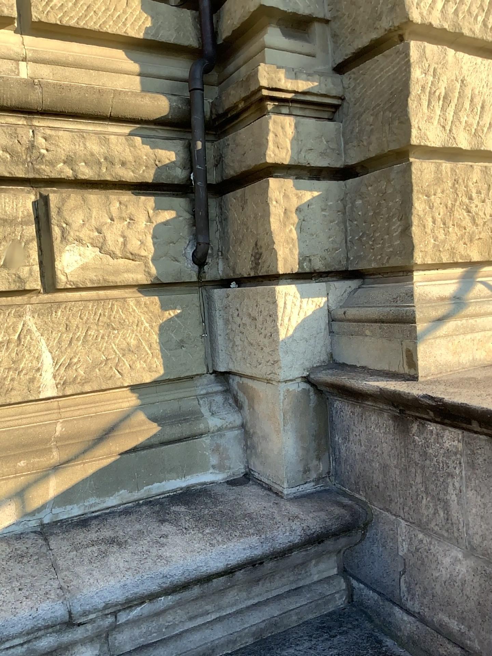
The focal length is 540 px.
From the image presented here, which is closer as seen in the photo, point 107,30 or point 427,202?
point 427,202

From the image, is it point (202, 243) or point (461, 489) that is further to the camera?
point (202, 243)

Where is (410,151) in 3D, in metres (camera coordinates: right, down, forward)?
(0.71, -0.73, 2.34)

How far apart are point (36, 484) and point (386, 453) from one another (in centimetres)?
156

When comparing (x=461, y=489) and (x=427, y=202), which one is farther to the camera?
(x=427, y=202)

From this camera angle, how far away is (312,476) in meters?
2.69

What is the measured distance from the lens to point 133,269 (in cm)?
272

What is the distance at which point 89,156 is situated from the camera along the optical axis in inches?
102

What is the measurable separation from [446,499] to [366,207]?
4.38ft

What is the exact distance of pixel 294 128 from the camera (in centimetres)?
262

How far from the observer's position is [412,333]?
227 cm

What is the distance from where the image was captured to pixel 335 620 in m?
2.52

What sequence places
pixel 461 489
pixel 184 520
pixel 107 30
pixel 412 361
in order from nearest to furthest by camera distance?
pixel 461 489, pixel 412 361, pixel 184 520, pixel 107 30

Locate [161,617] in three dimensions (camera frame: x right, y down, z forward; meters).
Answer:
(-0.35, 1.25, 2.28)

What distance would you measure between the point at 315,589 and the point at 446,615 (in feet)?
2.16

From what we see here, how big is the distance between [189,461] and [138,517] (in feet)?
1.39

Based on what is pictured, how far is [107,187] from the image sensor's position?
8.66ft

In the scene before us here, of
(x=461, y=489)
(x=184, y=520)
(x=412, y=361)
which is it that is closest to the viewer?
(x=461, y=489)

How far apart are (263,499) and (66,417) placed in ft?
3.33

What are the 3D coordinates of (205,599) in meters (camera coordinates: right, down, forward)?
(-0.17, 1.21, 2.36)

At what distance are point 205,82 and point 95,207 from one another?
1.03 meters

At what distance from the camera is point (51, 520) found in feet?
8.00

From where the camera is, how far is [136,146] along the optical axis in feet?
8.88
